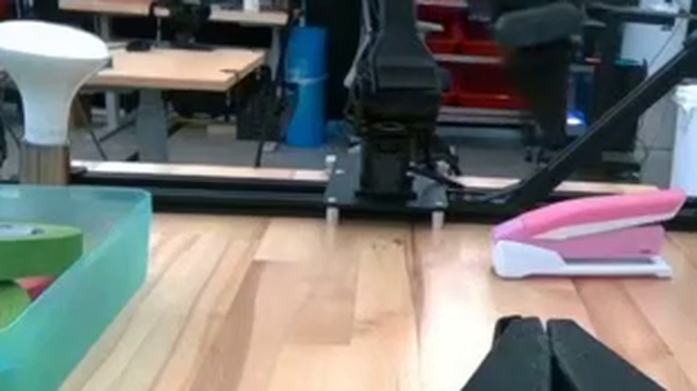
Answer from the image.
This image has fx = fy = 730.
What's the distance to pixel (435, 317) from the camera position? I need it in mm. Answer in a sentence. From the lens, pixel (435, 317) is about 545 millimetres away.
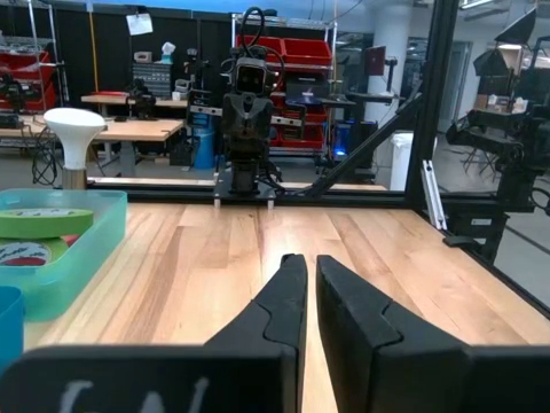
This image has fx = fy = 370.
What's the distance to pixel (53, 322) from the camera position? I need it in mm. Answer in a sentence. From the lens, pixel (53, 322) is about 379 millimetres away.
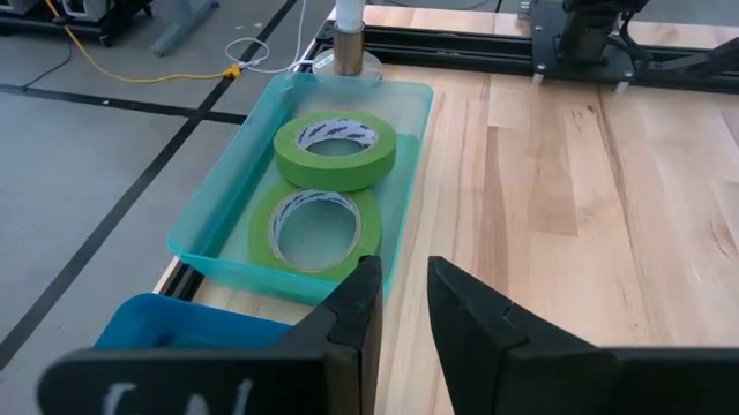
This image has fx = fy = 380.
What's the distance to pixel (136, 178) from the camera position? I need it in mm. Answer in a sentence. From the lens, pixel (136, 178) is about 1581 millimetres away.
